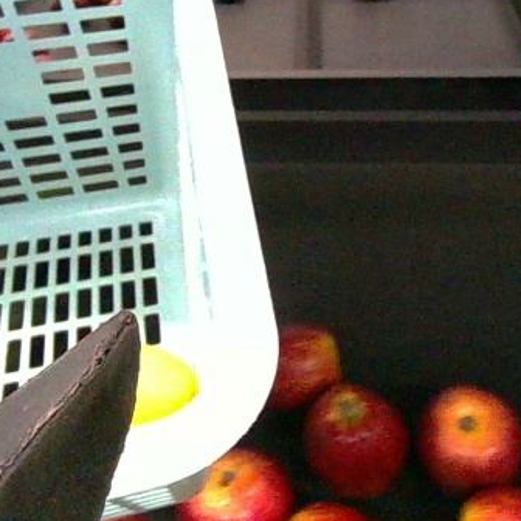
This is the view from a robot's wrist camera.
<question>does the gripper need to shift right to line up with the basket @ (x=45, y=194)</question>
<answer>No</answer>
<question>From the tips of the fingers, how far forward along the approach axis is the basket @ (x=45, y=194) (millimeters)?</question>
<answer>298 mm</answer>
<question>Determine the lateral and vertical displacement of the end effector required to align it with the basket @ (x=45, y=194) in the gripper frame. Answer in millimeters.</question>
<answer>Left: 216 mm / down: 143 mm</answer>
